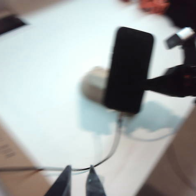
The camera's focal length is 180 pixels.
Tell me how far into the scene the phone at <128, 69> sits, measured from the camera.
From where the picture was taken, the phone at <128, 69> is about 37.5 centimeters away.

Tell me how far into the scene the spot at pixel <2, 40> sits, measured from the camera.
From where the picture was taken, the spot at pixel <2, 40> is about 56.3 centimeters away.

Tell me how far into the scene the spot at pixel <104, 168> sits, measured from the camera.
From where the picture was taken, the spot at pixel <104, 168> is about 43.8 centimeters away.

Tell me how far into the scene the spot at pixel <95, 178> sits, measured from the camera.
From where the picture was taken, the spot at pixel <95, 178> is about 8.5 centimeters away.

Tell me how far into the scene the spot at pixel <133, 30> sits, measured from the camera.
From where the picture was taken, the spot at pixel <133, 30> is about 37.6 centimeters away.

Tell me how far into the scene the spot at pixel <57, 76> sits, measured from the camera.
From where the picture was taken, the spot at pixel <57, 76> is about 54.3 centimeters away.

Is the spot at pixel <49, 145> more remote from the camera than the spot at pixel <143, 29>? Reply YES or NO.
NO

